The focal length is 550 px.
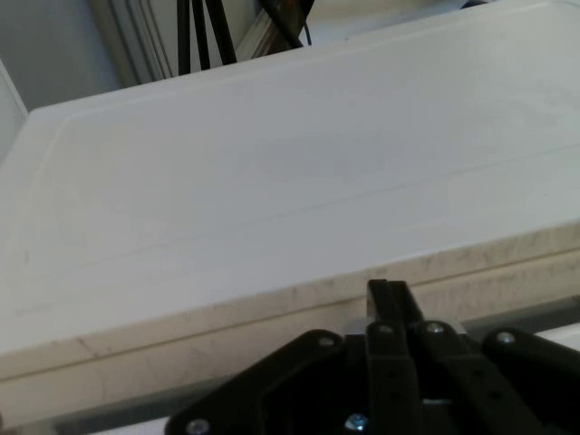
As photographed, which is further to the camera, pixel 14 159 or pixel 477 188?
pixel 14 159

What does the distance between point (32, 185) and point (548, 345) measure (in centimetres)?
34.0

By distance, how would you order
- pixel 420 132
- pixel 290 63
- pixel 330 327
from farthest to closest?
pixel 290 63, pixel 420 132, pixel 330 327

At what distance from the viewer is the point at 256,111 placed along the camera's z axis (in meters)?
0.402

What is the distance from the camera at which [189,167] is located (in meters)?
0.353

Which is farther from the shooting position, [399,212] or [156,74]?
[156,74]

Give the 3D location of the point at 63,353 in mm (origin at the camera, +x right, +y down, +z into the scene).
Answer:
(-102, 62, 249)

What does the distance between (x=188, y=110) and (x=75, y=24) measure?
599 mm

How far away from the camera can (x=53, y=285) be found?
278mm

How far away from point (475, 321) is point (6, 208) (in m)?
0.287

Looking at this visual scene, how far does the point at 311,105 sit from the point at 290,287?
185 mm

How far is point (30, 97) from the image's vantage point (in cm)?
78.7

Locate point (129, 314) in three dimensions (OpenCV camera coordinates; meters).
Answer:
(-0.073, 0.044, 0.251)

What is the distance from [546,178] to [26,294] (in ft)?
0.864

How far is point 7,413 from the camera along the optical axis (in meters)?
0.263

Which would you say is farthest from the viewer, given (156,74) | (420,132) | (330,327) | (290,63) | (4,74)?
(156,74)

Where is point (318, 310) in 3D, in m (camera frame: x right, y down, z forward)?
(0.013, 0.043, 0.254)

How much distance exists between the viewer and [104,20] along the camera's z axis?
0.959 m

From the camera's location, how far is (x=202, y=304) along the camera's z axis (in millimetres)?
247

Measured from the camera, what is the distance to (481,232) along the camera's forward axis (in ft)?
0.820

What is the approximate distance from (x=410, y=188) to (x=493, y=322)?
7.8 centimetres

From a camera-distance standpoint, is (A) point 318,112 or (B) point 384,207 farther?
(A) point 318,112

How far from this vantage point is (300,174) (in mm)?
320
